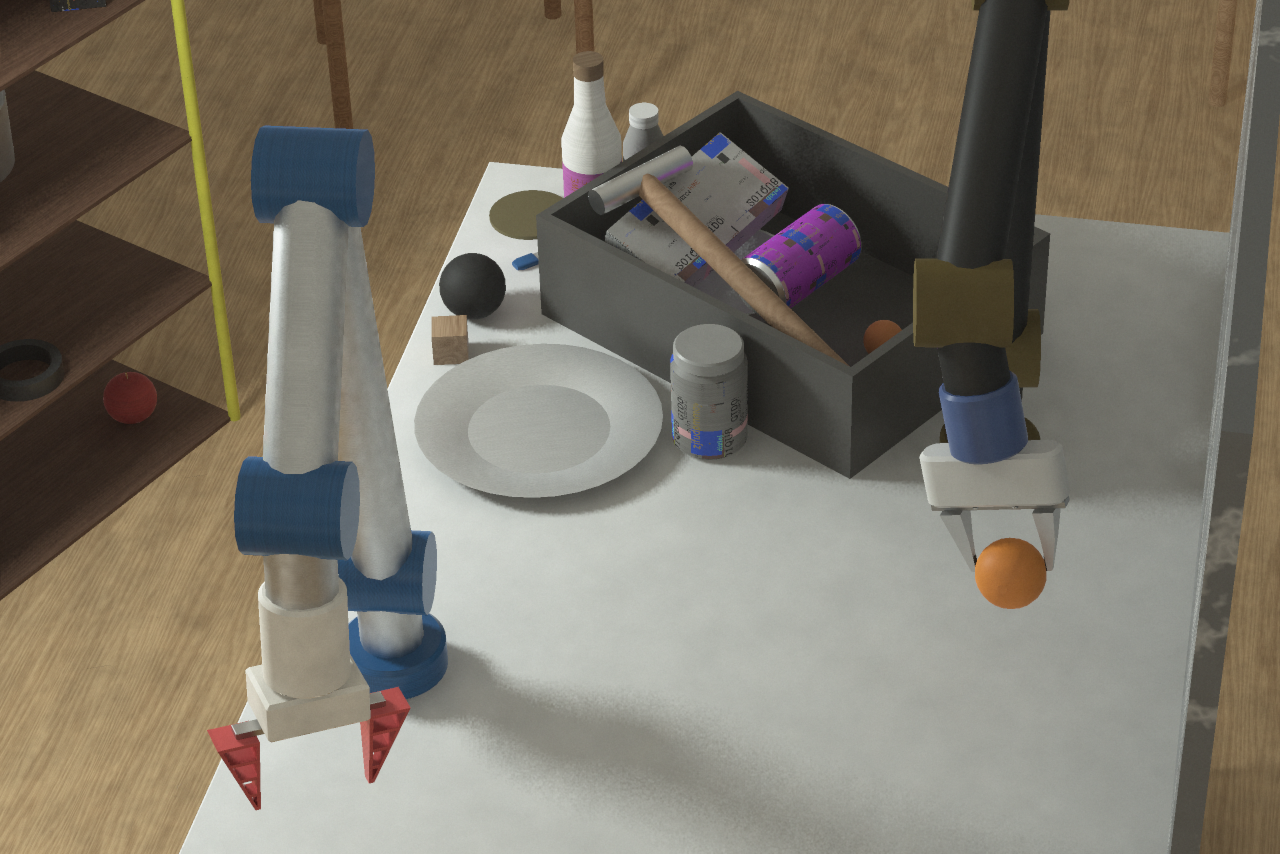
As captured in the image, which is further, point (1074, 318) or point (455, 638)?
point (1074, 318)

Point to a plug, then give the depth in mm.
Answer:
(526, 261), 3096 mm

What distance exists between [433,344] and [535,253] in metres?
0.203

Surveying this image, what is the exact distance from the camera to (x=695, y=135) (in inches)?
121.67

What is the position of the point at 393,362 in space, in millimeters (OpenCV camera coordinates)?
(-350, -92, 4298)

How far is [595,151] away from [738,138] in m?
0.206

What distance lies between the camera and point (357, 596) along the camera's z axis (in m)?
2.537

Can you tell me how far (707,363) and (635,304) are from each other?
16.9 cm

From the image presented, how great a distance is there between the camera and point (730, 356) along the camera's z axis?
278.3cm

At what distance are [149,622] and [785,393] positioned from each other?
4.366 feet

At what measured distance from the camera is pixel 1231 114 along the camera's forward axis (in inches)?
187.09

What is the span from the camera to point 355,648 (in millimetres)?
2601

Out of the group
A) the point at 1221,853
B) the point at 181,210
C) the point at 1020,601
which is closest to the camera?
the point at 1020,601

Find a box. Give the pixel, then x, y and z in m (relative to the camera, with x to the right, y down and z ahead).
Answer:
[714,200], at (0.073, -0.223, 2.982)

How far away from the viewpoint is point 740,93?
10.260ft

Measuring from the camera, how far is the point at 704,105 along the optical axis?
4811mm

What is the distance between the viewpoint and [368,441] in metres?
2.395

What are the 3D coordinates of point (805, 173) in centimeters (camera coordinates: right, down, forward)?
(17.0, -26.0, 310.4)

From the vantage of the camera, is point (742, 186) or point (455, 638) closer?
point (455, 638)
